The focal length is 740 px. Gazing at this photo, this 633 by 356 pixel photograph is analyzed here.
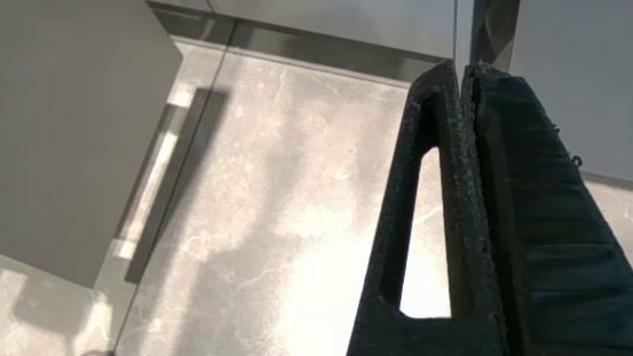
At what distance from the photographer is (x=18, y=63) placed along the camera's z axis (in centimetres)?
66.7

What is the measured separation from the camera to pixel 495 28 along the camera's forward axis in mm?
648

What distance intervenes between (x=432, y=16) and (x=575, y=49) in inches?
8.02

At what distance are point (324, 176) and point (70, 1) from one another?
1.173 ft

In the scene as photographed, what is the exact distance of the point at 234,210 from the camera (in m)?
0.933

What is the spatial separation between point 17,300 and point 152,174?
21.5 centimetres

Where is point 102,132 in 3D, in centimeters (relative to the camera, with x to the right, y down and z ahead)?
(-22.5, -5.1, 82.2)

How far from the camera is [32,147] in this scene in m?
0.717

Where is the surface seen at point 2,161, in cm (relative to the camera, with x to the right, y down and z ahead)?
(-27.0, -1.6, 68.4)

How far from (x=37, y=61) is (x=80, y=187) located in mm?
169

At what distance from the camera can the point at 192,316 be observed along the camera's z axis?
35.97 inches

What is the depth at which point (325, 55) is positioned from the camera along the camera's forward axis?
37.68 inches

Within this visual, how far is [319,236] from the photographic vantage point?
2.975 feet

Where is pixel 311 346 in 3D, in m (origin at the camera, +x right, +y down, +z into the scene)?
(-0.003, 0.191, 0.880)

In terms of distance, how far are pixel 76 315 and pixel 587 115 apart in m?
0.636

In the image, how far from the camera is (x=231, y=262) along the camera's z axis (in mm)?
919

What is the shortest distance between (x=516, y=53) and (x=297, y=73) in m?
0.376

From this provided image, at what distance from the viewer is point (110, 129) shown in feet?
2.752
